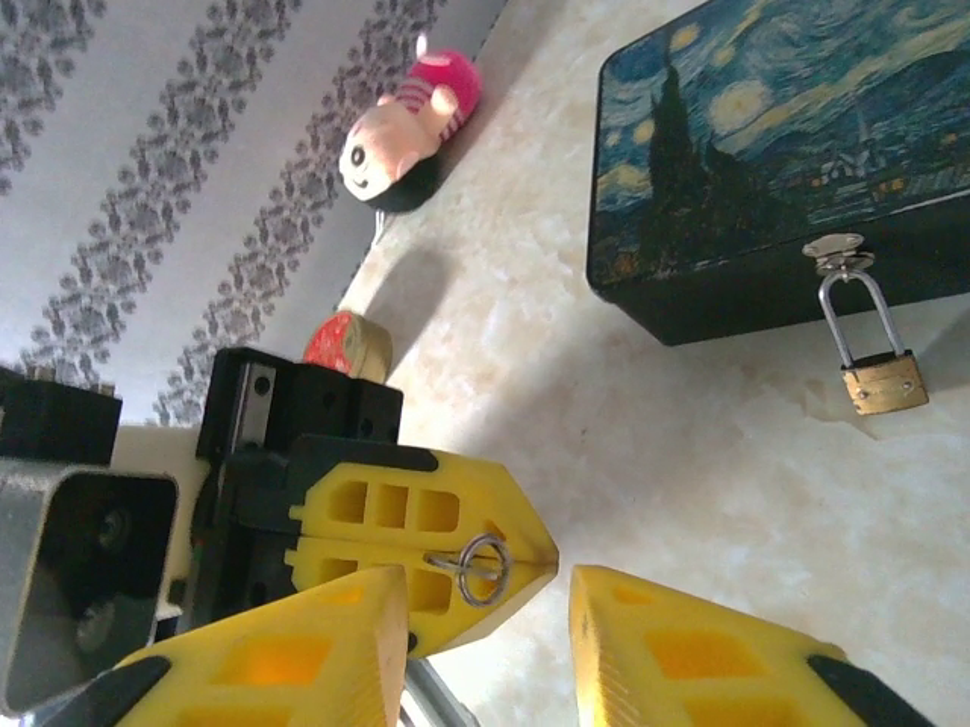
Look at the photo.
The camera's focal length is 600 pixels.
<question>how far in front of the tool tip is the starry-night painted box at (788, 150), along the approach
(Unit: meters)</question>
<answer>roughly 0.22 m</answer>
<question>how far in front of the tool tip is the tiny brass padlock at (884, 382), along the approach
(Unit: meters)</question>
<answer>roughly 0.18 m</answer>
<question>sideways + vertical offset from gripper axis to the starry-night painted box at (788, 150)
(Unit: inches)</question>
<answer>right: 6 in / up: 2 in</answer>
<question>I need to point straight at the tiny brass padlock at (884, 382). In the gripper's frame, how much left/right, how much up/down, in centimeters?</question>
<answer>right: 19 cm / down: 5 cm</answer>
